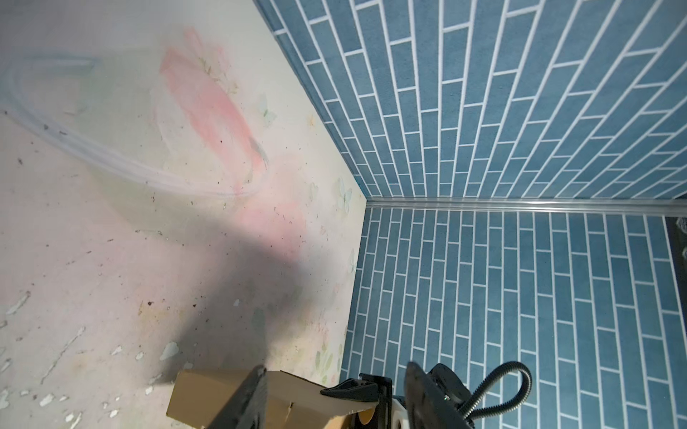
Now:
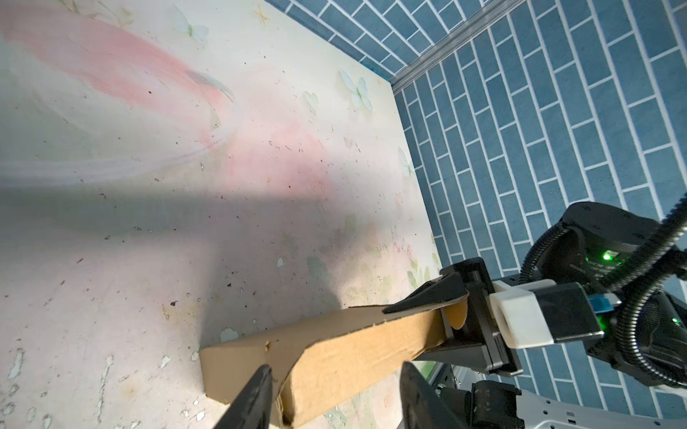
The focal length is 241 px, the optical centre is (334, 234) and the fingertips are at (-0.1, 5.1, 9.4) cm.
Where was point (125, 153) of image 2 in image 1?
[183, 175]
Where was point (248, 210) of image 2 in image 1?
[236, 252]
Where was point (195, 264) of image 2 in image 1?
[181, 278]
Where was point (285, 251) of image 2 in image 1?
[244, 295]
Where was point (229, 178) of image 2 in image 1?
[237, 223]
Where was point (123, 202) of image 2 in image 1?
[162, 209]
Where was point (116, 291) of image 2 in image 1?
[118, 275]
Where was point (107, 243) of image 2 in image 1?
[134, 235]
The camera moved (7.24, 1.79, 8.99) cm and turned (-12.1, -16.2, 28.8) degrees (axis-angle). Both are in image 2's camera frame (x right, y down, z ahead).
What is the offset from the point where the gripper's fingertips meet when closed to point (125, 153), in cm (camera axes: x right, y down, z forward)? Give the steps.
Same point in image 1: (183, 175)
Lens distortion: small
Corrected for the turn = (183, 175) rotated by (12.1, 16.2, -28.8) degrees = (239, 191)
Parallax in x = 239 - 125 = 114 px
Pixels from centre = 239 - 334 = -95 px
Depth = (focal length * move right - pixels from centre * move ahead) / parallax = (241 * 7.24 - (-95) * 8.99) / 114 = (1744.84 - (-854.05)) / 114 = 2598.89 / 114 = 22.8 cm
Right of the camera ~ -19.7 cm
Down from the camera ~ -7.2 cm
Offset = (right, down, depth) - fingertips = (-19.7, -7.2, 22.8) - (-0.1, 5.1, 9.4) = (-19.6, -12.3, 13.4) cm
Between the fingers? no
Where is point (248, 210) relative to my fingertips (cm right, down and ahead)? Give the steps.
Same point in image 1: (236, 252)
Lens distortion: small
Corrected for the turn = (236, 252) rotated by (12.1, 16.2, -28.8) degrees = (314, 229)
Parallax in x = 314 - 248 = 66 px
Pixels from centre = 314 - 334 = -20 px
Depth = (focal length * move right - pixels from centre * move ahead) / parallax = (241 * 7.24 - (-20) * 8.99) / 66 = (1744.84 - (-179.8)) / 66 = 1924.64 / 66 = 29.2 cm
Right of the camera ~ -10.4 cm
Down from the camera ~ -2.7 cm
Offset = (right, down, depth) - fingertips = (-10.4, -2.7, 29.2) - (-0.1, 5.1, 9.4) = (-10.3, -7.8, 19.8) cm
Between the fingers? no
